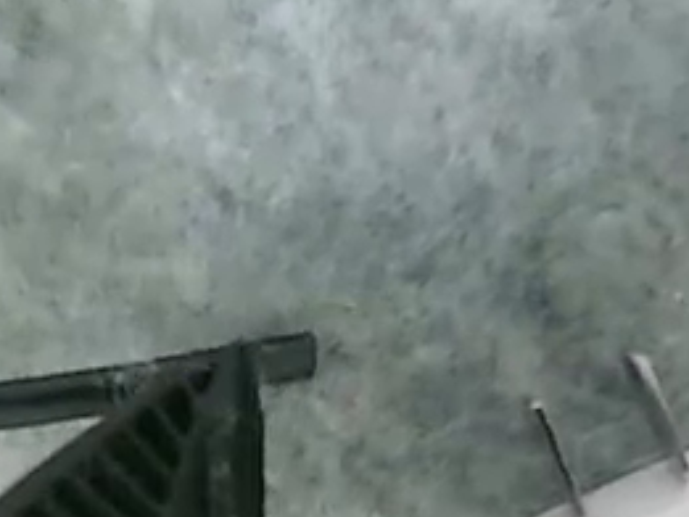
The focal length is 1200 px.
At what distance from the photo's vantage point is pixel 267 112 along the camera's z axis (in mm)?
132

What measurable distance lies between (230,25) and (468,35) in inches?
1.05

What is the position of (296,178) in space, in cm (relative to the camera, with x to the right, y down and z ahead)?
(-0.5, -0.9, 13.4)

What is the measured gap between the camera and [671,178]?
0.138 metres

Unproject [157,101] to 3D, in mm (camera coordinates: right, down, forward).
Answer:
(-21, -17, 131)

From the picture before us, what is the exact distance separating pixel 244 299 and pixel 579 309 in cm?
3.9

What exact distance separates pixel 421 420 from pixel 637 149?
40 millimetres

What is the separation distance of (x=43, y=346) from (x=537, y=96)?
6.2cm

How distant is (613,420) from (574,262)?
0.065 feet

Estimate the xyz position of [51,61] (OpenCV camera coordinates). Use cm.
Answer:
(-3.2, -2.1, 12.9)

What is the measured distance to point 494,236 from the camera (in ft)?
0.451

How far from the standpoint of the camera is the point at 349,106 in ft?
0.437

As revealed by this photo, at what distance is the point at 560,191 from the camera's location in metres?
0.137

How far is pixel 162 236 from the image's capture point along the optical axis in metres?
0.134

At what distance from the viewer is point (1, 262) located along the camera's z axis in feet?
0.434

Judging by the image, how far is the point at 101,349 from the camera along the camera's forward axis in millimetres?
135

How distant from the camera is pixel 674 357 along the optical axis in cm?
14.2
